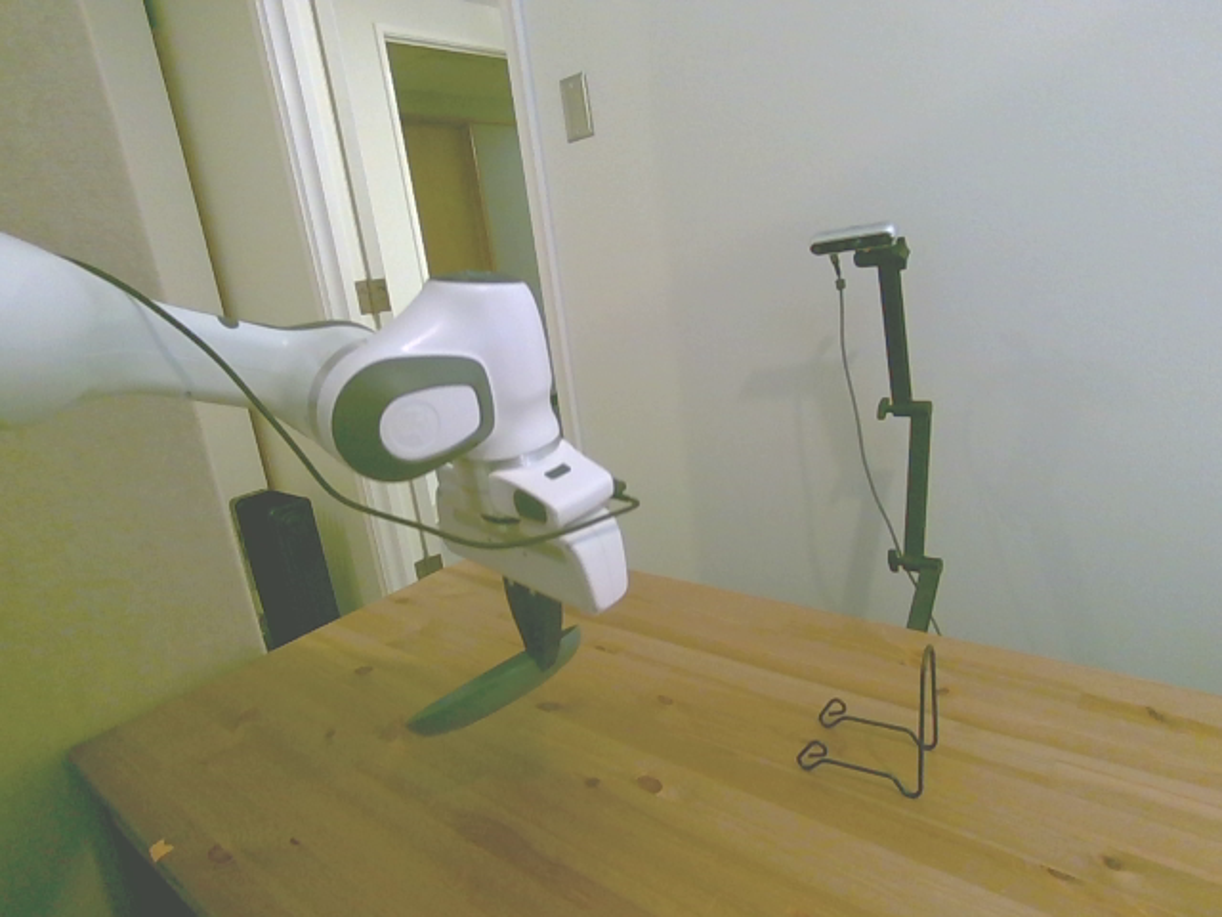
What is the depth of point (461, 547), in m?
0.673
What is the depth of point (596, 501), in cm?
55.7
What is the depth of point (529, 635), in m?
0.664
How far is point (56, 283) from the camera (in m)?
0.372
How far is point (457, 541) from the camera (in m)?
0.674
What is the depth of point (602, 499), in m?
0.561
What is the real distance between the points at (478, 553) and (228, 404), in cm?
23.3
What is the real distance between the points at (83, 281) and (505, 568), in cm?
35.8
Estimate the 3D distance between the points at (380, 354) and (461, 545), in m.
0.233
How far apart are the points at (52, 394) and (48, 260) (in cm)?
6.7
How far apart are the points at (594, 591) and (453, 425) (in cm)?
16.3
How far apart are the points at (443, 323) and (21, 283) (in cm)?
22.6
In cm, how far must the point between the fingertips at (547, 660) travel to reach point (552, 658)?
1.3
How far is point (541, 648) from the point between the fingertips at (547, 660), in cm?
2.8
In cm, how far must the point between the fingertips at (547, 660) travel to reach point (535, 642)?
3.0
